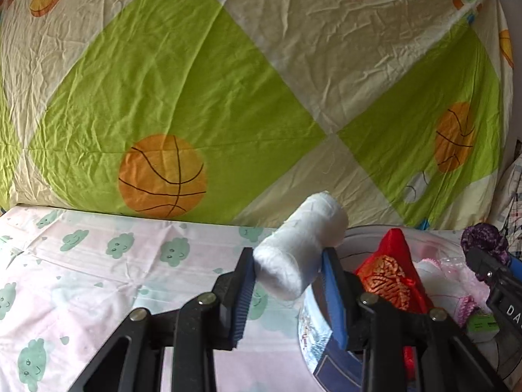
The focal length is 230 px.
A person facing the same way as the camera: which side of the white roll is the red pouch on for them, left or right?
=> right
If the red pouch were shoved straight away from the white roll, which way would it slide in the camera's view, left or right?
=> right
